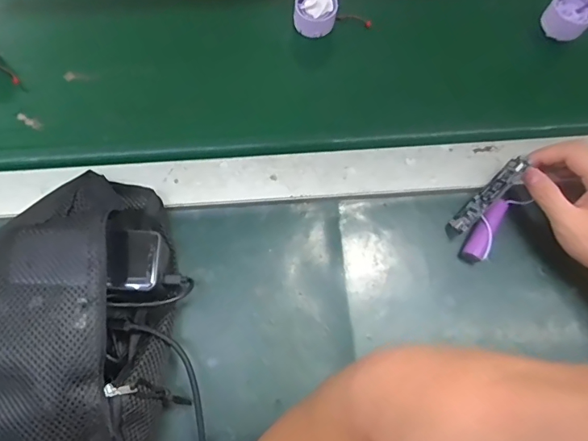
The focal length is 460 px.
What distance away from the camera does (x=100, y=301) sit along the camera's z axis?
0.347 m

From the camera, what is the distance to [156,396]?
36.6cm

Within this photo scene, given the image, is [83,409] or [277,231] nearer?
[83,409]

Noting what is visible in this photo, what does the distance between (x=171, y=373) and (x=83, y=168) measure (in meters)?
0.221

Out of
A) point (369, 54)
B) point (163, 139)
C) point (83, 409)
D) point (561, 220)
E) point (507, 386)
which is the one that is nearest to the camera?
point (507, 386)

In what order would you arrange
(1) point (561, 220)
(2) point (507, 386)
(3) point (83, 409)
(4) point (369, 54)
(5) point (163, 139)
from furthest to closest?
1. (4) point (369, 54)
2. (5) point (163, 139)
3. (1) point (561, 220)
4. (3) point (83, 409)
5. (2) point (507, 386)

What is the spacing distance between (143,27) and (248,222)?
0.259 meters

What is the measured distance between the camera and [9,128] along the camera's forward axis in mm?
473

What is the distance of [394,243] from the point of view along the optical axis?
0.454 meters

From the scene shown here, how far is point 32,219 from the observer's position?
43.2 centimetres

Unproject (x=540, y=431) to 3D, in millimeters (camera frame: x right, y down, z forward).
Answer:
(59, 51, 114)

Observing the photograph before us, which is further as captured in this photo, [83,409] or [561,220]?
[561,220]

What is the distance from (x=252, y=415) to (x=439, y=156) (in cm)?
31.1

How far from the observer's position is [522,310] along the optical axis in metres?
0.443

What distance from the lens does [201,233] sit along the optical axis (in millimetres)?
445

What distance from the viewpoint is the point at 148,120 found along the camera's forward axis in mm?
484

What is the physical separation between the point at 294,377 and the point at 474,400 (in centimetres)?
30.6

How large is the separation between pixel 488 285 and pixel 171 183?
1.066ft

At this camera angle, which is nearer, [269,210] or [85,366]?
[85,366]

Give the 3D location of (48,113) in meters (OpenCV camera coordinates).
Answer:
(-0.264, -0.115, 0.476)

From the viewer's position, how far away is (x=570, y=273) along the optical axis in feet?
1.504

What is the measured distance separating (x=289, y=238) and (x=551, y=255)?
0.254 m

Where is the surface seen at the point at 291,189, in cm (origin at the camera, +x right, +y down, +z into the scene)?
(-0.4, -3.1, 46.5)
